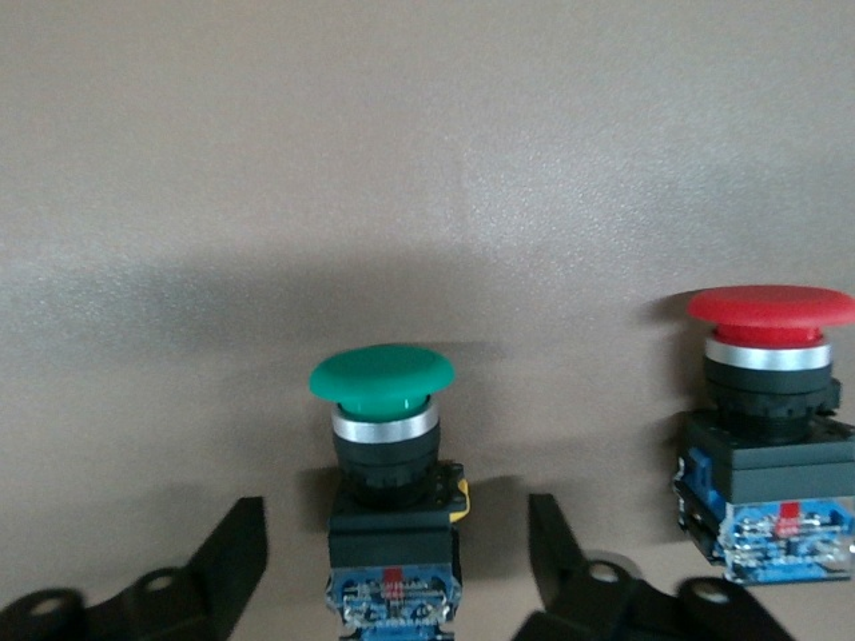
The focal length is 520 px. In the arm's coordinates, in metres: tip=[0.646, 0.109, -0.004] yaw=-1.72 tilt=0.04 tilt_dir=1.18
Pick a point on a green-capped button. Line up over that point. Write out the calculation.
Green-capped button: pixel (382, 374)
Going straight down, the gripper lands at: (396, 510)
Offset right in the image ≈ -0.001 m
Offset up in the image ≈ 0.049 m
Image right, in the arm's axes = (cos(yaw), sin(yaw)) = (cos(-1.72), sin(-1.72)) = (-0.149, -0.989)
Image up, in the arm's axes = (-sin(yaw), cos(yaw)) = (0.989, -0.149)
Move = offset right * image right + offset up * image up = -0.001 * (-0.149, -0.989) + 0.049 * (0.989, -0.149) = (0.049, -0.006) m
Goal = tip + move = (0.646, 0.109) + (0.049, -0.006) = (0.695, 0.103) m
Length of the move = sqrt(0.049^2 + (-0.006)^2) = 0.049 m
Already lined up (within 0.02 m)? 0.049 >= 0.02, so no
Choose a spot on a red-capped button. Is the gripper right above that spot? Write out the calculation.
Red-capped button: pixel (770, 399)
Going straight down, the gripper lands at: (396, 510)
Offset right in the image ≈ 0.099 m
Offset up in the image ≈ 0.042 m
Image right, in the arm's axes = (cos(yaw), sin(yaw)) = (cos(-1.72), sin(-1.72)) = (-0.149, -0.989)
Image up, in the arm's axes = (-sin(yaw), cos(yaw)) = (0.989, -0.149)
Move = offset right * image right + offset up * image up = 0.099 * (-0.149, -0.989) + 0.042 * (0.989, -0.149) = (0.027, -0.104) m
Goal = tip + move = (0.646, 0.109) + (0.027, -0.104) = (0.673, 0.005) m
Length of the move = sqrt(0.027^2 + (-0.104)^2) = 0.107 m
Lined up (within 0.02 m)? 0.107 >= 0.02, so no
